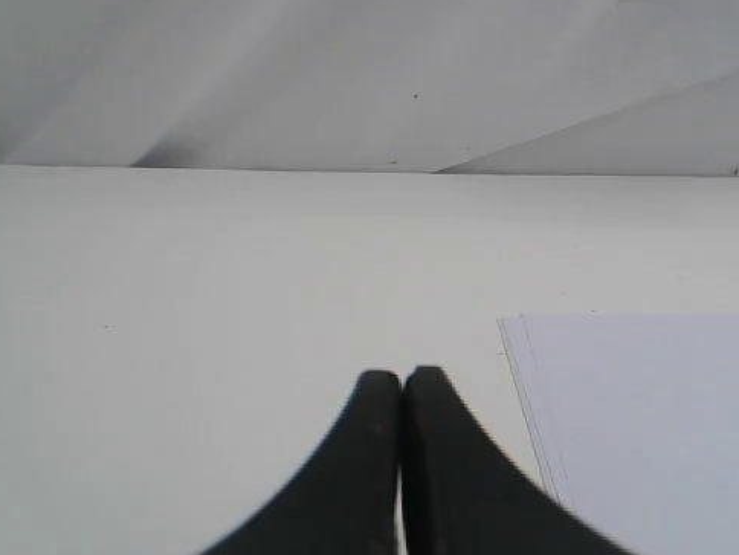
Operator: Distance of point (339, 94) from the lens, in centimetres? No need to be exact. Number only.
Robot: 69
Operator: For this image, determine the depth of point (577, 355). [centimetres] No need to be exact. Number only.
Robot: 47
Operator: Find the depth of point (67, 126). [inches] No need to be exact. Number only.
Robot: 29
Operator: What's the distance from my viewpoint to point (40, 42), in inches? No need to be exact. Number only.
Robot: 27
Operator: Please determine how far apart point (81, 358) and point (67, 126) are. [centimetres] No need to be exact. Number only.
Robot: 34
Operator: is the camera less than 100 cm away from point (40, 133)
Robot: yes
